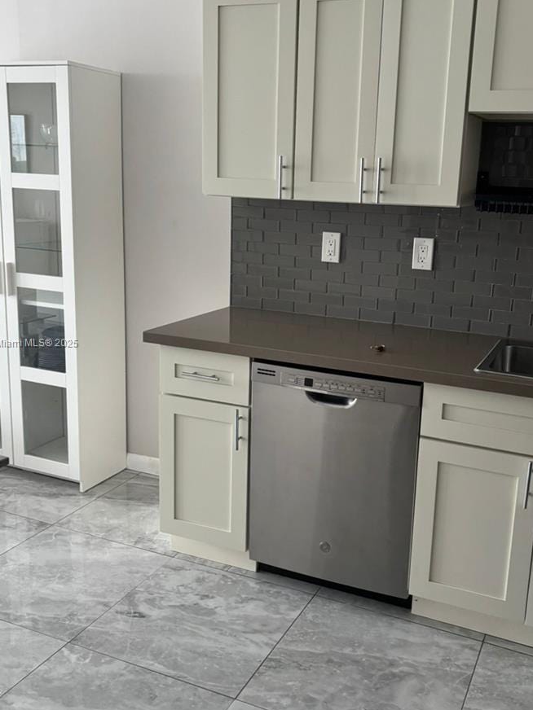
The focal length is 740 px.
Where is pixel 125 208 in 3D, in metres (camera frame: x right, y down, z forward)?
(-0.69, -0.72, 3.66)

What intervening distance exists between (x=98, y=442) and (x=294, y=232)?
4.73 feet

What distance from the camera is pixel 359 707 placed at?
221 cm

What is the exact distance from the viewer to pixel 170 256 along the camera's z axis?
3594mm

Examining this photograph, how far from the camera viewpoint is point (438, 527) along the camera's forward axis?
8.22 ft

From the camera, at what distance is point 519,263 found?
9.20ft

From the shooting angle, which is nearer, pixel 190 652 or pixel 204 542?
pixel 190 652

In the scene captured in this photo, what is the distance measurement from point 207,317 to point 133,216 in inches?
32.6

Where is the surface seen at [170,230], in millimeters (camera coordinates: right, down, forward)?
(-456, -597, 3564)

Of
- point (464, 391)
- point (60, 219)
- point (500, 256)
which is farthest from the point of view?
point (60, 219)

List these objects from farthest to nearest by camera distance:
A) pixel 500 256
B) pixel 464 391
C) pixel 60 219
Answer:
1. pixel 60 219
2. pixel 500 256
3. pixel 464 391

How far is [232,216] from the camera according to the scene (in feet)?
10.9

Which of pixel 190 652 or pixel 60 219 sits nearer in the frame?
pixel 190 652

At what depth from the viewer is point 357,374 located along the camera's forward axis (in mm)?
2536

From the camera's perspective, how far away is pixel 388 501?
2.56 metres

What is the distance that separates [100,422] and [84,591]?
3.47 feet

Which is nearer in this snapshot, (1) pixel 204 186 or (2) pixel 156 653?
(2) pixel 156 653

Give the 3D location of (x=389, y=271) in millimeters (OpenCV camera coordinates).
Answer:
(506, -343, 3031)

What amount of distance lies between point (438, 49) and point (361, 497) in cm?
156

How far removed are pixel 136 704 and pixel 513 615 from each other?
1227 millimetres

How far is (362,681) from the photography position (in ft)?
7.63

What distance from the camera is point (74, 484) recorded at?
375 centimetres

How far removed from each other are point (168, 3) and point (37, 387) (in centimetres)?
193
